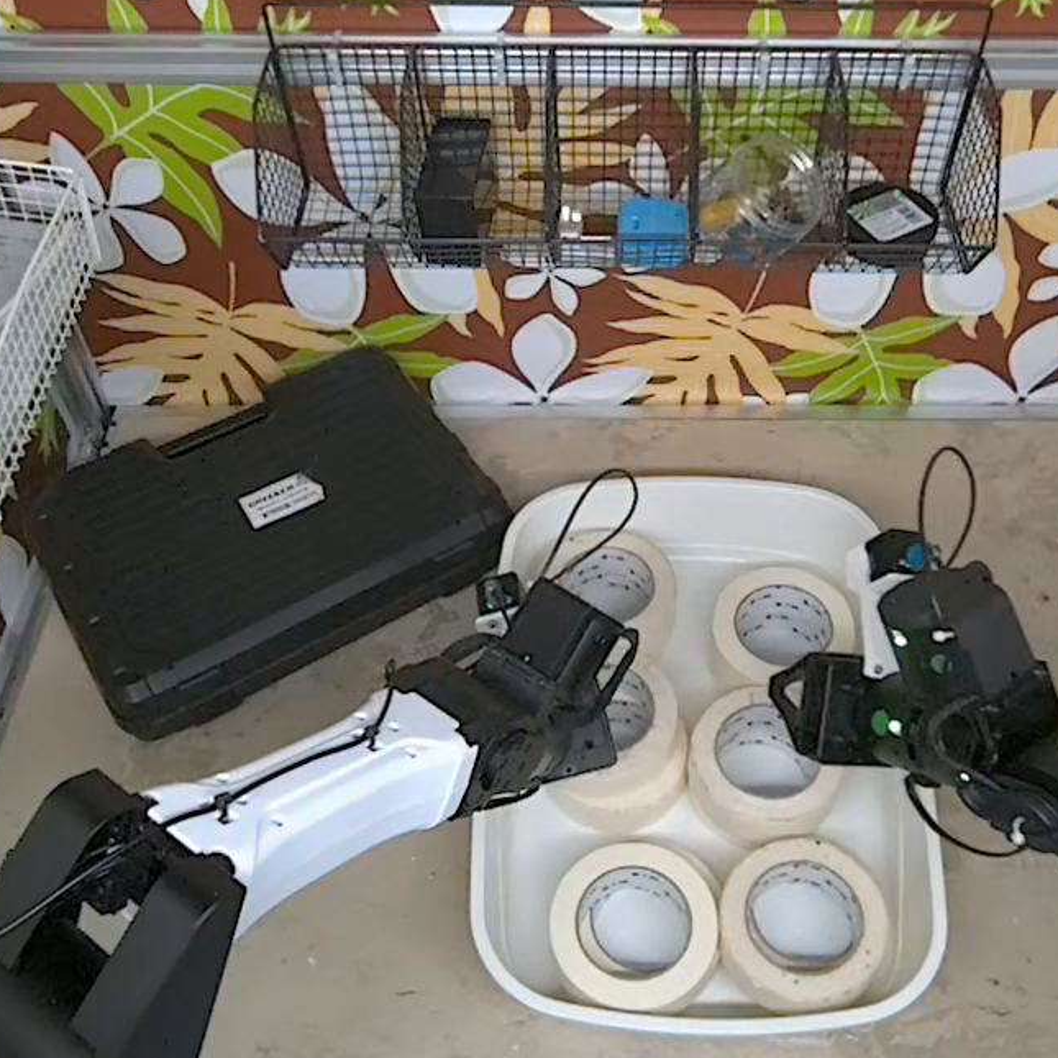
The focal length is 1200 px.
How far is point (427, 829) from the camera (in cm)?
63.0
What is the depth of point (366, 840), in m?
0.565
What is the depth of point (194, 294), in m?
1.165
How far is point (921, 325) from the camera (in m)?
1.197
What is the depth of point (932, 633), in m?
0.625
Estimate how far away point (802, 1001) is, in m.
0.791
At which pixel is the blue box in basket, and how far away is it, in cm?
(655, 230), 96.9 cm
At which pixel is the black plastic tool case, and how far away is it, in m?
(220, 555), 1.041 m
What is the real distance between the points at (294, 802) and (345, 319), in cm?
75.1
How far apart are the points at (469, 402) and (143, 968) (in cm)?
88.4
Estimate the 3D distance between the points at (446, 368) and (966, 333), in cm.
53.0
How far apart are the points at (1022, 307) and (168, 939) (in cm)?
98.1
